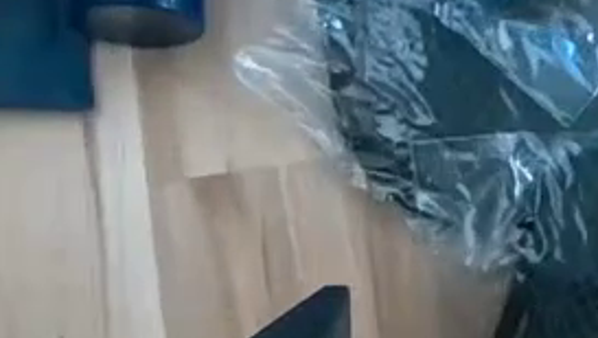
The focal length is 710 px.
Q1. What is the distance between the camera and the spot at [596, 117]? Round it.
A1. 15 centimeters

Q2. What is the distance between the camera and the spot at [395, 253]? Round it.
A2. 16 centimeters

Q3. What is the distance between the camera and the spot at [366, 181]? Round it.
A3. 16 centimeters

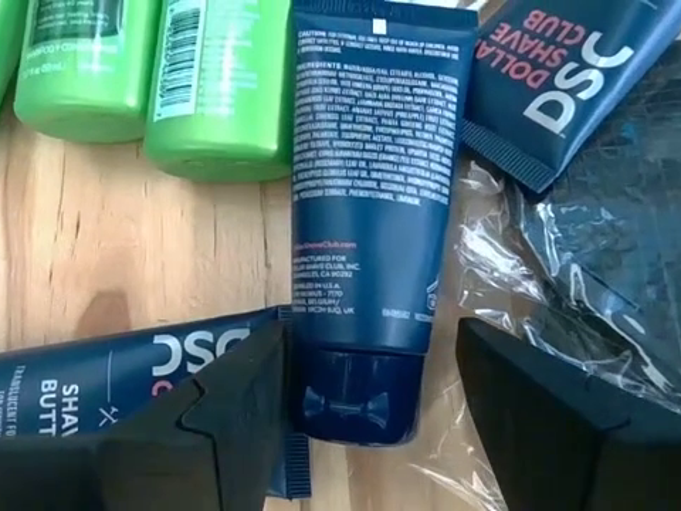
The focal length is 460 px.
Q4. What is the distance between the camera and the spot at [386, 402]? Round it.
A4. 9 centimeters

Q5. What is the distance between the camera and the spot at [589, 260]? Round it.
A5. 10 centimeters

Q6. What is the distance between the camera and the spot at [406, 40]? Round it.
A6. 10 centimeters

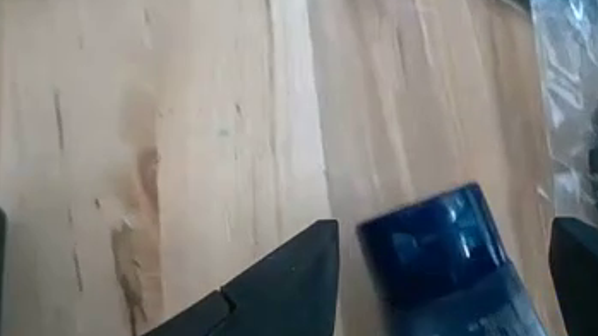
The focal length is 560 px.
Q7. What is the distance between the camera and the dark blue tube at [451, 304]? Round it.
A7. 10 centimeters

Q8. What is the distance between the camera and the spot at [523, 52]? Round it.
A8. 13 centimeters

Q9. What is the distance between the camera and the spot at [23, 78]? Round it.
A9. 17 centimeters

